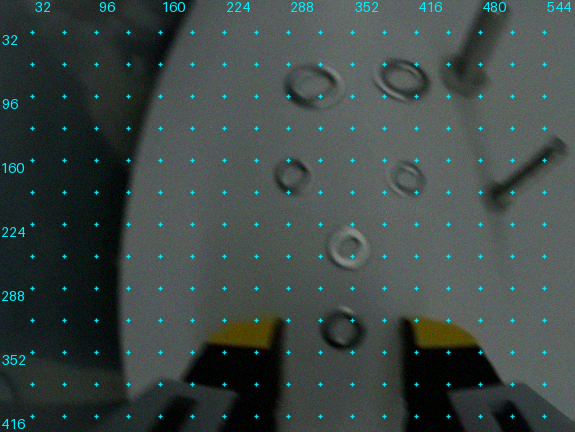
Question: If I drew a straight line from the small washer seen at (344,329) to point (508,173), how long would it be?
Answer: about 123 millimeters

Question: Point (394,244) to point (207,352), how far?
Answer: about 93 millimeters

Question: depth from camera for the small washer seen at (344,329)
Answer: about 122 millimeters

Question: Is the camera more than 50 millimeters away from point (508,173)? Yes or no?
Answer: yes

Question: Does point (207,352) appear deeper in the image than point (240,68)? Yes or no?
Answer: no

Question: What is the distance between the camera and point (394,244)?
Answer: about 129 millimeters

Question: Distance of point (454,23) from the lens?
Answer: about 170 millimeters

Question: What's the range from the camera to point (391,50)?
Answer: about 167 millimeters

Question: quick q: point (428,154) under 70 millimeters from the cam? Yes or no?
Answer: no

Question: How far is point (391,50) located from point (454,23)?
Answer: about 76 millimeters

